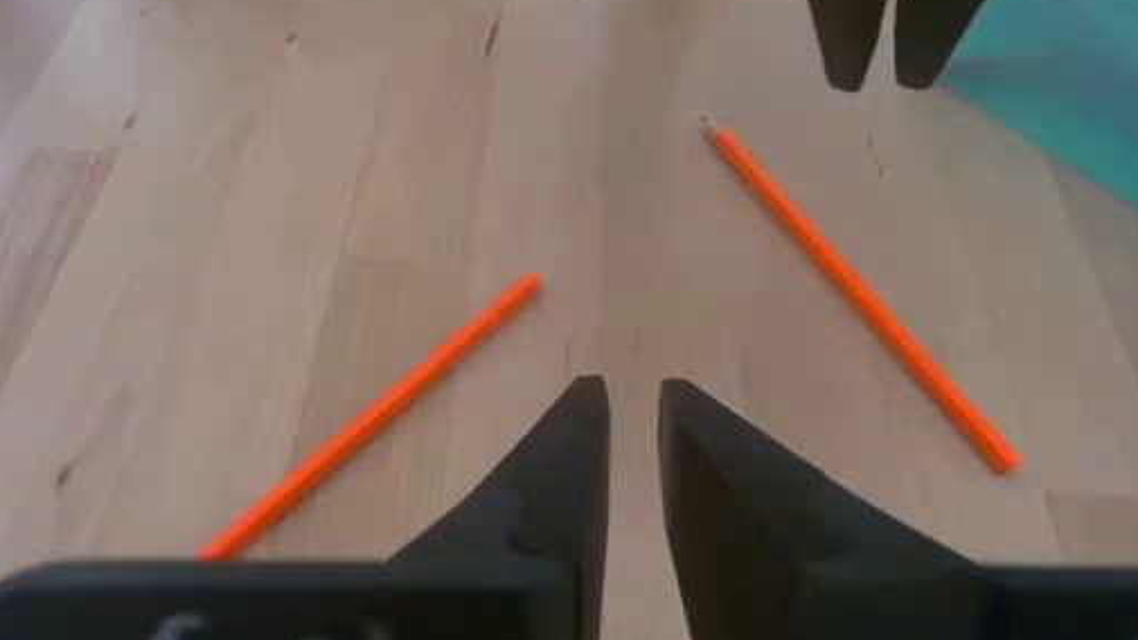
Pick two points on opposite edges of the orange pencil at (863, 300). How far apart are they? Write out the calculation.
Real span ≈ 17.4 cm
Endpoints: (702, 117), (1012, 469)
Apparent span = √((1012 - 702)² + (469 - 117)²) = 469 px
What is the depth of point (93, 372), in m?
0.234
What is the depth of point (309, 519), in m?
0.212
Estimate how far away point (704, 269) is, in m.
0.268
